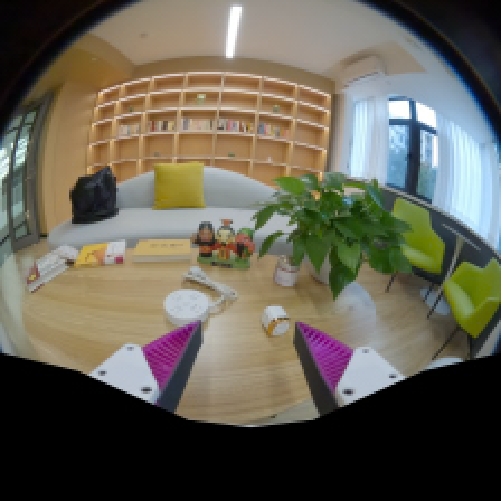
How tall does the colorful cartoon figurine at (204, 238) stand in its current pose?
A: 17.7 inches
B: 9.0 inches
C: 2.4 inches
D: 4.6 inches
D: 4.6 inches
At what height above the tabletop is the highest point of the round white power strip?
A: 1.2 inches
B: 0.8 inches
A: 1.2 inches
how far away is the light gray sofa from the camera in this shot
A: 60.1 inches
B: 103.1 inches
A: 60.1 inches
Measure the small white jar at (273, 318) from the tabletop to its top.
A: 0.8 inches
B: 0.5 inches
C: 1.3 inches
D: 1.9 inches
D: 1.9 inches
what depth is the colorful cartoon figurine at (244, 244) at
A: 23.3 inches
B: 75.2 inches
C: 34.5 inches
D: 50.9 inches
A: 23.3 inches
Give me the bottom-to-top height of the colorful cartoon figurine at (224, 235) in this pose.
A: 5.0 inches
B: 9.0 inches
A: 5.0 inches
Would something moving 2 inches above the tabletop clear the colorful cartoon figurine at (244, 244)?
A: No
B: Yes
A: No
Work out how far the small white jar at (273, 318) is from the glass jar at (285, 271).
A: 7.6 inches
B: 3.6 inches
A: 7.6 inches
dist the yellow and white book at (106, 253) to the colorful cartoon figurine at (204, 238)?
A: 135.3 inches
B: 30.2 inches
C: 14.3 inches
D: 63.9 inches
C: 14.3 inches
